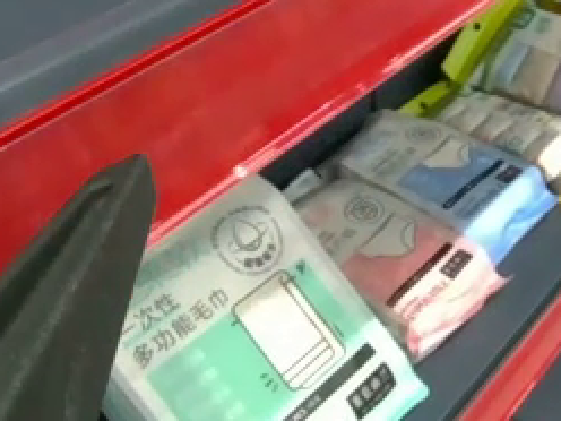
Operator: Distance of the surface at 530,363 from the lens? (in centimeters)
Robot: 60.9 cm
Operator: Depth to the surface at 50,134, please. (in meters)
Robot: 0.166 m
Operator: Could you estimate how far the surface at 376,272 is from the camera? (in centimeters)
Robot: 61.5 cm
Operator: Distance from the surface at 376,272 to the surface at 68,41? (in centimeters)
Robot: 46.8 cm
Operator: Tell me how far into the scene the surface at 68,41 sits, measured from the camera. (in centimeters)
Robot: 17.4 cm
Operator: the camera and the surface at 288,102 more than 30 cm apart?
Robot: no
